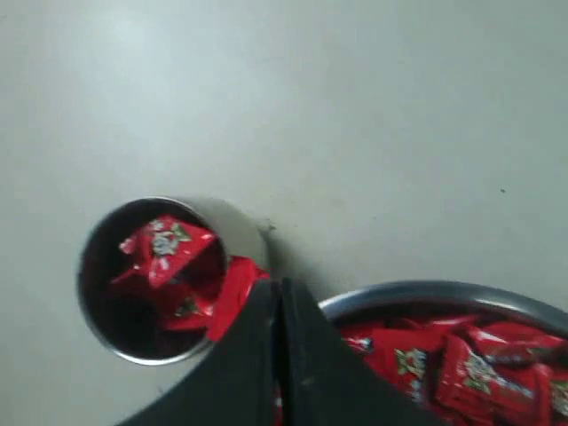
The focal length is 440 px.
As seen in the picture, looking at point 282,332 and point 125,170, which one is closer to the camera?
point 282,332

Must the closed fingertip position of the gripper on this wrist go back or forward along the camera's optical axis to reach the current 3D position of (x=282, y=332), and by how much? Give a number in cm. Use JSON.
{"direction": "back", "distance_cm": 2.3}

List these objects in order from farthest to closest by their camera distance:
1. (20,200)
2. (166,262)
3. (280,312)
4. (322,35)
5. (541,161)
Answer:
(20,200), (322,35), (541,161), (166,262), (280,312)

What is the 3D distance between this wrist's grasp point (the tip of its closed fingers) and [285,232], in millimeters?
128

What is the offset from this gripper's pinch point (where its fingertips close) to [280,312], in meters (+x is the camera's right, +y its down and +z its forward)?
(0.000, -0.006, -0.023)

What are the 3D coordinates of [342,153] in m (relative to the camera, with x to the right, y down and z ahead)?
(0.033, -0.023, 0.245)

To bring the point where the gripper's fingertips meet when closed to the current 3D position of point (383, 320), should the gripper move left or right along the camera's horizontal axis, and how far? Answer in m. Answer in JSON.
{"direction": "right", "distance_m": 0.048}

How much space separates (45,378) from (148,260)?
0.488 feet

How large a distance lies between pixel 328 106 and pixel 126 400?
0.677 feet

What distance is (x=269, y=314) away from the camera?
0.095m

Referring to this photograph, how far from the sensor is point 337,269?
0.785 feet

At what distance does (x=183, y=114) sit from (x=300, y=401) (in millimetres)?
227

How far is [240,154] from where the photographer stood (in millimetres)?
258

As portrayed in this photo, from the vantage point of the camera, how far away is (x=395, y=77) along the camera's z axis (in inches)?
9.57

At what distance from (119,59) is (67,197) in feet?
0.307

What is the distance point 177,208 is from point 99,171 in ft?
0.382

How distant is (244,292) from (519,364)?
4.96 inches

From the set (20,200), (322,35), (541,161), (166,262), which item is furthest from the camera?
(20,200)

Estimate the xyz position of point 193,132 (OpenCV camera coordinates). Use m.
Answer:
(-0.055, -0.037, 0.265)

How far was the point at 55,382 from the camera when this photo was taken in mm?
267

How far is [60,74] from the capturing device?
0.948 feet

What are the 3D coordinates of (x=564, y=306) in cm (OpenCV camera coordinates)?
(13.7, 5.5, 21.5)

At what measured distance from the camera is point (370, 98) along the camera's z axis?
0.245 meters

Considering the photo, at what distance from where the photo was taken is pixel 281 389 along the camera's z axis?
0.341 feet

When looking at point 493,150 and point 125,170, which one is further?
point 125,170

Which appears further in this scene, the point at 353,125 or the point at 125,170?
the point at 125,170

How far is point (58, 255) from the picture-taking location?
27.6cm
